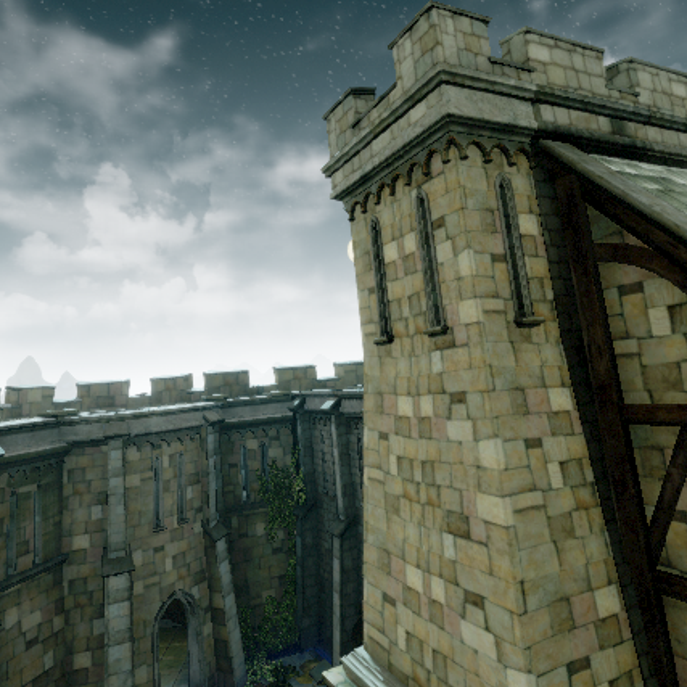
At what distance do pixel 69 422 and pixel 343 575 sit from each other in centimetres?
1131

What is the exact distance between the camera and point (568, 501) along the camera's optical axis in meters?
8.43

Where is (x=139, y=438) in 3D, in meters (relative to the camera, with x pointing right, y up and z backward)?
(-7.48, -3.36, -18.77)

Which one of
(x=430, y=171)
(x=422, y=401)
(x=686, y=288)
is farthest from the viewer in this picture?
(x=422, y=401)

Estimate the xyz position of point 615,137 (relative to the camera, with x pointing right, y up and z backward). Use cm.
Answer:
(525, 404, -1000)

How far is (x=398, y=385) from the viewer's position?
398 inches

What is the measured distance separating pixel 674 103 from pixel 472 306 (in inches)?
297

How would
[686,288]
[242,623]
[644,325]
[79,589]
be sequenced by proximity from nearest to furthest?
[686,288]
[644,325]
[79,589]
[242,623]

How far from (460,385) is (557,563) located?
2759 millimetres

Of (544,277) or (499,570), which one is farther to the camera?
(544,277)

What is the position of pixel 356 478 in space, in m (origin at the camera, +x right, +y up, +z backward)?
(0.40, -4.99, -20.56)

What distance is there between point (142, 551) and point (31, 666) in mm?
4199

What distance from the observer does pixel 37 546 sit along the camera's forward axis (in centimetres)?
1686

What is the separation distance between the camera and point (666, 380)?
8085mm

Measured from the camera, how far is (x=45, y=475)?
1717 cm

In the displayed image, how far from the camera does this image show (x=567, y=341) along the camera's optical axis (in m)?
9.05

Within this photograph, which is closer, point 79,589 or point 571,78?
point 571,78

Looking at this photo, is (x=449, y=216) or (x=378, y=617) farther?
(x=378, y=617)

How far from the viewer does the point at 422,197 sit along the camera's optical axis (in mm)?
9186

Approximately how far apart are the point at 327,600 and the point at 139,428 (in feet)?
35.0

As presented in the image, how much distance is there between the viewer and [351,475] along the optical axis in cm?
2082

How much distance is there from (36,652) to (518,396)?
55.3 feet

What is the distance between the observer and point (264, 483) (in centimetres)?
2341
